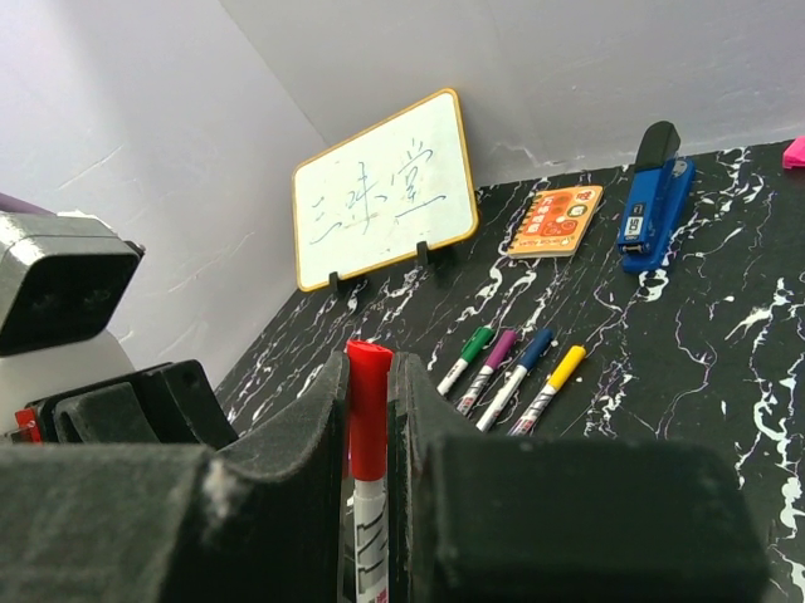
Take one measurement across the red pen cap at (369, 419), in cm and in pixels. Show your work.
True size ≈ 4.3 cm
Edges: (369, 343), (369, 480)
Size in the image = 480 - 343 = 137 px
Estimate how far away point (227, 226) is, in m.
0.771
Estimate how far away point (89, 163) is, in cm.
64.7
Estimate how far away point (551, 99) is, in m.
0.578
